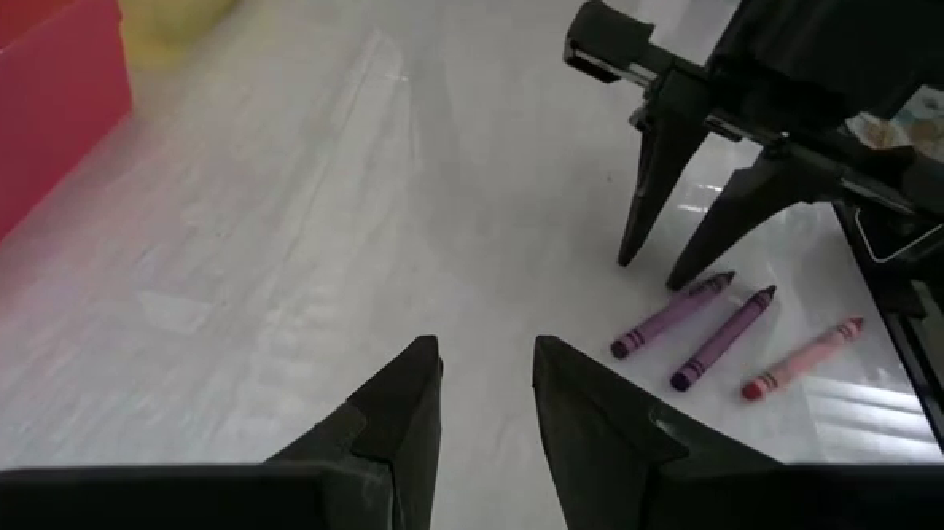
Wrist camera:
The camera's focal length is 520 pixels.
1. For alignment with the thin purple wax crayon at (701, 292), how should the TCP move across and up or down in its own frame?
123 mm right, 42 mm down
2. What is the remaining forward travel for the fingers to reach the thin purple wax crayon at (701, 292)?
147 mm
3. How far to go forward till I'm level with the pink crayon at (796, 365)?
121 mm
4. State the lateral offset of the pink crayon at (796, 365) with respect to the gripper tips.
162 mm right
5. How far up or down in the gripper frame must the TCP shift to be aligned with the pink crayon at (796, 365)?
70 mm down
